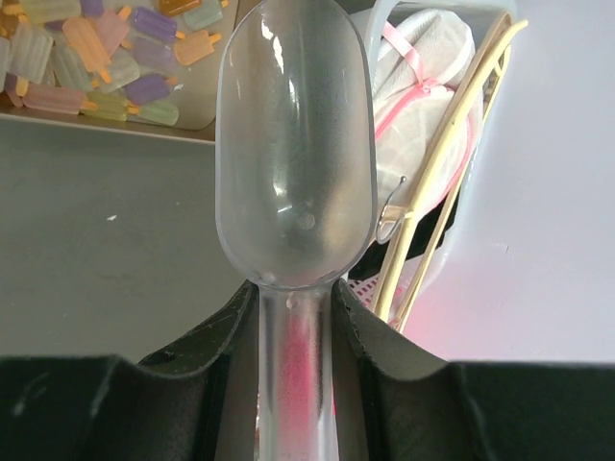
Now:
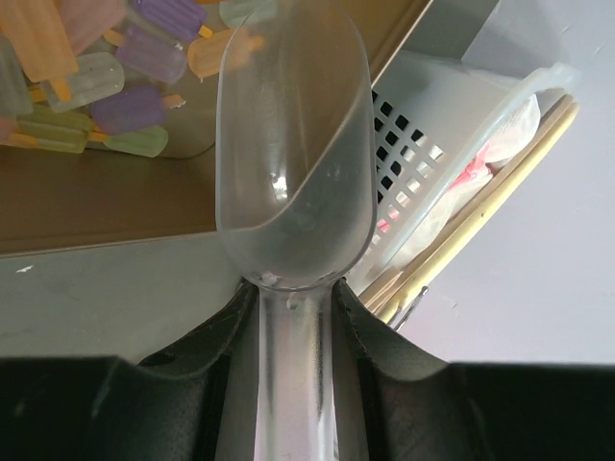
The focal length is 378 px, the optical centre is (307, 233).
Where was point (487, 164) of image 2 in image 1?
[444, 84]
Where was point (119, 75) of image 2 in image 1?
[135, 67]
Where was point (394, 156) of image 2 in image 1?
hidden
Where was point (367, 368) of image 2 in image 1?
on the gripper
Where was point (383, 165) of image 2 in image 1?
hidden
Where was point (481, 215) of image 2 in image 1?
[453, 124]
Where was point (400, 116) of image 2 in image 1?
hidden
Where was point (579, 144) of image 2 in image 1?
[547, 51]
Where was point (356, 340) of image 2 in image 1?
on the gripper
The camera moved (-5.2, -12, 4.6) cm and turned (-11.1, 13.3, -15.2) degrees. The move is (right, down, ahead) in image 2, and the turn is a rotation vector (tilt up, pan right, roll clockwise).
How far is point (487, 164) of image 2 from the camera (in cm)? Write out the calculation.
In image 1: (444, 84)
Lens distortion: small
With the camera's turn undone = (444, 84) rotated by (11.1, -13.3, 15.2) degrees = (403, 38)
Parallax in y = 38 - 164 = -126 px
Pixels from centre = 38 - 233 = -195 px
Depth = (focal length * move down - pixels from centre * move ahead) / parallax = (378 * (-12) - (-195) * 4.6) / (-126) = (-4536 - (-897)) / (-126) = -3639 / (-126) = 28.9 cm
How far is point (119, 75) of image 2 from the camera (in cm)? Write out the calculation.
In image 1: (135, 67)
Lens distortion: small
With the camera's turn undone = (135, 67) rotated by (11.1, -13.3, 15.2) degrees = (60, -131)
Parallax in y = -131 - 75 = -206 px
Pixels from centre = -131 - 233 = -364 px
Depth = (focal length * move down - pixels from centre * move ahead) / parallax = (378 * (-12) - (-364) * 4.6) / (-206) = (-4536 - (-1674.4)) / (-206) = -2861.6 / (-206) = 13.9 cm
